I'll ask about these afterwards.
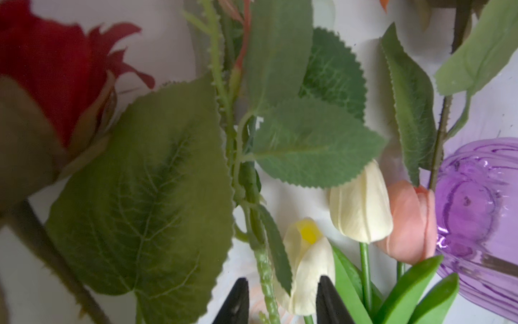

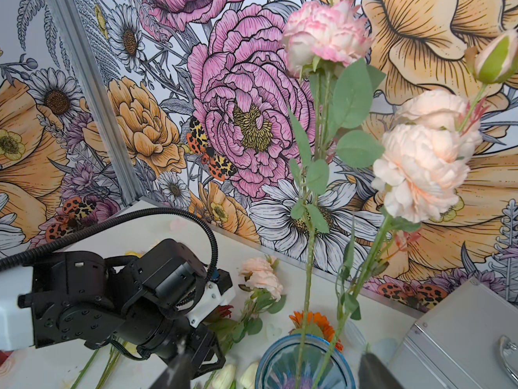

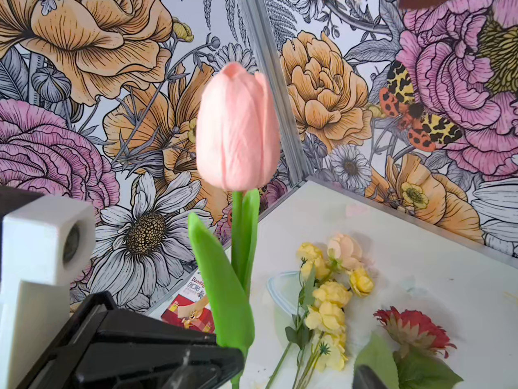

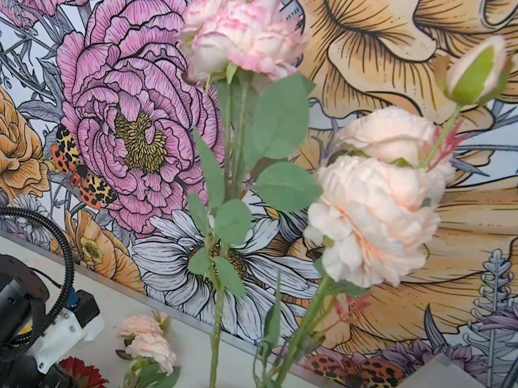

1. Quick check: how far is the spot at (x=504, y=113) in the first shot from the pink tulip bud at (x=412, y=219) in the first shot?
14.6 centimeters.
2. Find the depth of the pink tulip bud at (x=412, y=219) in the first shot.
12.3 centimeters.
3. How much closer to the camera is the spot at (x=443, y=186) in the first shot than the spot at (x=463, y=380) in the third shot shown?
18.8 centimeters.
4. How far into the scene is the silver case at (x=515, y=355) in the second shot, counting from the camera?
30.5 centimeters.
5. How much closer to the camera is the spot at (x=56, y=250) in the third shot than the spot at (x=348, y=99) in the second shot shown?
9.8 centimeters.
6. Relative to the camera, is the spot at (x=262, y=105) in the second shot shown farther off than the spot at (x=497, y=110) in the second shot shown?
Yes.
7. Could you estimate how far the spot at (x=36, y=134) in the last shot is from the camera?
57.7 centimeters.
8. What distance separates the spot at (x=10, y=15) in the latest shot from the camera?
49.5 centimeters.
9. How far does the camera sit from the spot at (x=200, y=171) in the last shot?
52.5 centimeters.
